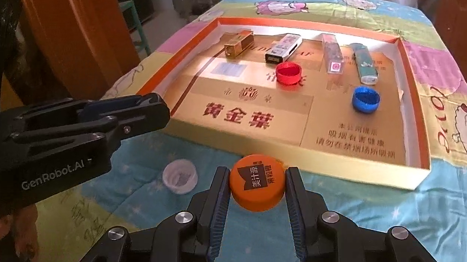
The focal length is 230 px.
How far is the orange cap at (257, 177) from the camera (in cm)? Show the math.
Physical span ≈ 3.1 cm
Endpoints: (257, 154), (257, 212)
Span in pixels = 212 - 154 = 58 px
Depth = focal length × physical span / span in pixels = 230 × 3.1 / 58 = 12.3 cm
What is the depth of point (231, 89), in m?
0.266
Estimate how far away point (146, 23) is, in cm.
233.8
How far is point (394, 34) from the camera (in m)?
0.359
